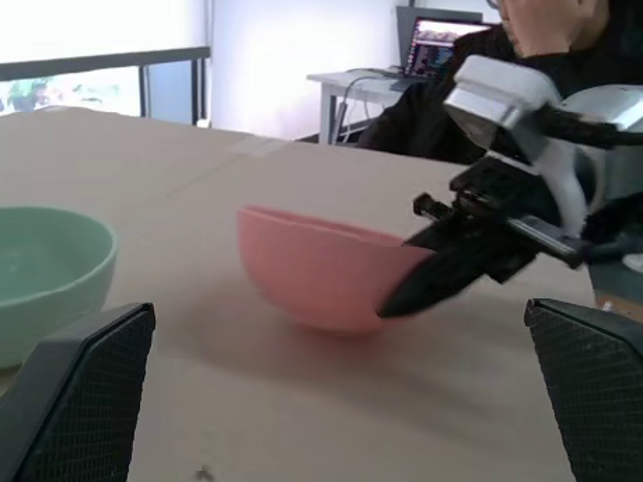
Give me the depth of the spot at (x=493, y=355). It's 31.4 cm away.
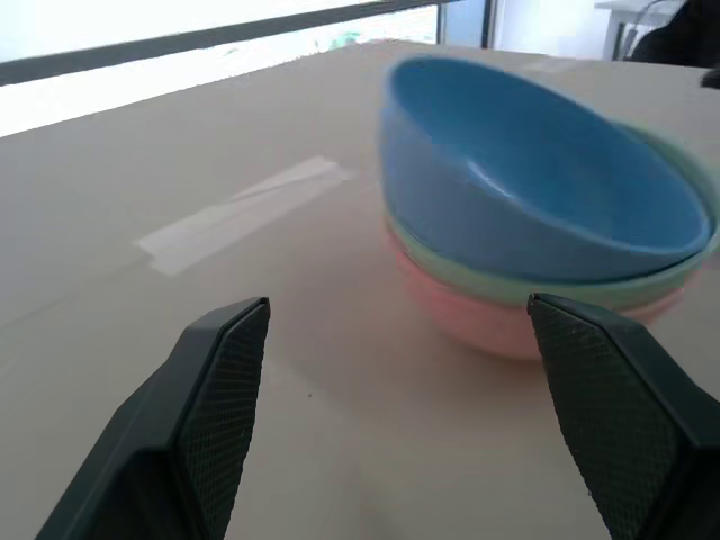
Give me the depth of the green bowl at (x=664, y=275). It's 14.5 cm away.
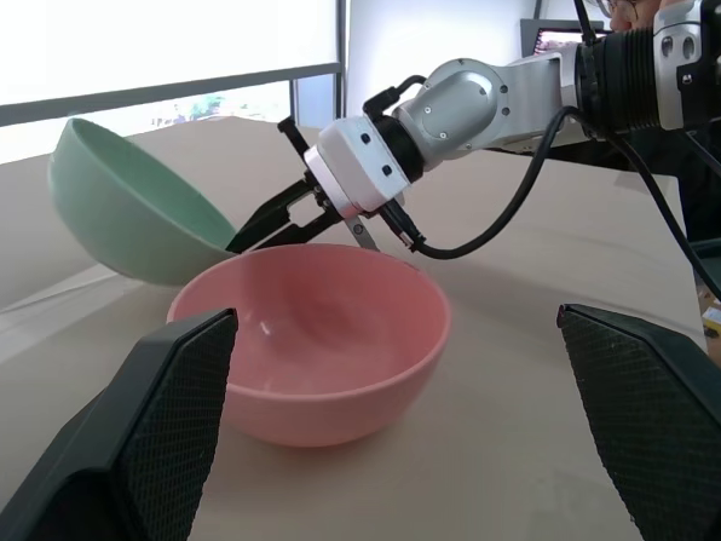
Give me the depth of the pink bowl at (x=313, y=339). It's 29.2 cm away.
